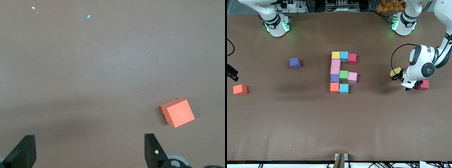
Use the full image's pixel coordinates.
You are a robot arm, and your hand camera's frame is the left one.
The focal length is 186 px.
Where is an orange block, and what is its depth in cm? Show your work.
Pixel: (177, 112)
Opposite edges: (165, 118), (190, 106)
Apparent size = √((190 − 165)² + (118 − 106)²) = 28 px
Physical size ≈ 7.8 cm
Distance from the camera = focal length × physical size / apparent size = 186 × 7.8 / 28 = 51.8 cm
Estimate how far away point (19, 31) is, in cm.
57.7
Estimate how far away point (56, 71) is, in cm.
57.2
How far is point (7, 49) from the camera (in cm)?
57.4
